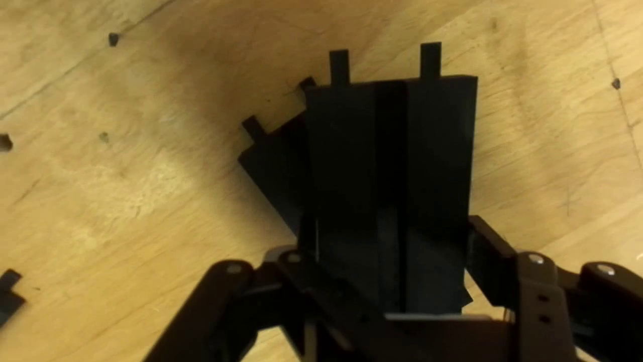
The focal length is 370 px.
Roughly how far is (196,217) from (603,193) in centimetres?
24.5

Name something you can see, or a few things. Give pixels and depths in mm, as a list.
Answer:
- black bar [342,151]: 148 mm

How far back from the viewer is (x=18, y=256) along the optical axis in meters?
0.204

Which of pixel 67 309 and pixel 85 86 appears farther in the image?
pixel 67 309

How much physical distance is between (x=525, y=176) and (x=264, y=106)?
0.156 m

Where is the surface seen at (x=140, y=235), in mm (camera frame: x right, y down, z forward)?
(-102, 29, 207)

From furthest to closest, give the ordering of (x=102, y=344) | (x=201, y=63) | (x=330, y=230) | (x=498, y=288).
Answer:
(x=102, y=344), (x=201, y=63), (x=330, y=230), (x=498, y=288)

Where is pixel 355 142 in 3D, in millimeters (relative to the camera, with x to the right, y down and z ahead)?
(13, -16, 147)

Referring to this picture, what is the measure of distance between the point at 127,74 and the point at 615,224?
298mm

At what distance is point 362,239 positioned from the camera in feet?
0.525

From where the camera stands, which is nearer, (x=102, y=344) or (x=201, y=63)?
(x=201, y=63)

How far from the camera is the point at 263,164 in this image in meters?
0.186

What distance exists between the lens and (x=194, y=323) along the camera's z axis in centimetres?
9.1

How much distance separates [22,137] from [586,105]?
29.9cm

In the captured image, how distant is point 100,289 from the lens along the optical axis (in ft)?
0.709

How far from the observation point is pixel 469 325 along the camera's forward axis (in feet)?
0.308

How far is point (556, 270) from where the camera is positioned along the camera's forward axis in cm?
11.7

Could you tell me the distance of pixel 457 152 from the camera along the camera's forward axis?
145mm
